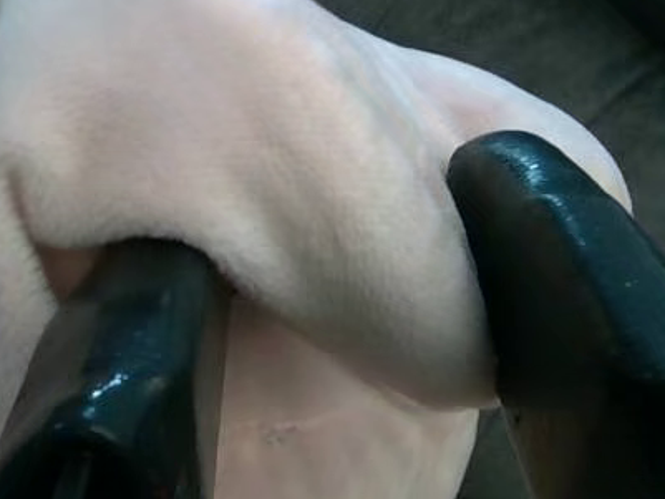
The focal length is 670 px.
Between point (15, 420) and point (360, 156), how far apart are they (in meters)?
0.042

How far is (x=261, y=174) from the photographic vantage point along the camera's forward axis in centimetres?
6.8

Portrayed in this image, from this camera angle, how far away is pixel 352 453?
11.8 cm

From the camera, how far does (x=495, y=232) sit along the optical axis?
0.257ft

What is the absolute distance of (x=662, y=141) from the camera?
0.417 metres

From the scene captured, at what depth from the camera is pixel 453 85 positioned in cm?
12.1

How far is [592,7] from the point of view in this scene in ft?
1.358

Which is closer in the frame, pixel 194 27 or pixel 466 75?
pixel 194 27

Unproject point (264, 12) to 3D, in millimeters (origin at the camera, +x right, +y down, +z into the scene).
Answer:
(-7, -26, 71)

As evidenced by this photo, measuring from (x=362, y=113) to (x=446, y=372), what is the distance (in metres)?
0.031

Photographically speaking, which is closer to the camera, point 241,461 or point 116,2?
point 116,2

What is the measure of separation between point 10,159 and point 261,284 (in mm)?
29

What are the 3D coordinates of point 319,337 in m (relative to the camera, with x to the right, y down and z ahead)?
(-0.002, 0.010, 0.077)

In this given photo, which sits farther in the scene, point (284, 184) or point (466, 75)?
point (466, 75)

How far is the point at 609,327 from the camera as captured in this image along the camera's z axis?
2.43 inches

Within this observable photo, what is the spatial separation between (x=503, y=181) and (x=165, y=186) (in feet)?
0.127

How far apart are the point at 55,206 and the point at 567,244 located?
52mm

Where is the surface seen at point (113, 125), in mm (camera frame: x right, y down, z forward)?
(-23, -13, 68)

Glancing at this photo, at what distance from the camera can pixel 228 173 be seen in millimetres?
68

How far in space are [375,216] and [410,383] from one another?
23 mm

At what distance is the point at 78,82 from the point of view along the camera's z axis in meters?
0.068

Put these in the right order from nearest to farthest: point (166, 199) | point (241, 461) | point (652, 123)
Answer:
point (166, 199), point (241, 461), point (652, 123)

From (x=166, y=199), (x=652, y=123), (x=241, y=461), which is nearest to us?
(x=166, y=199)
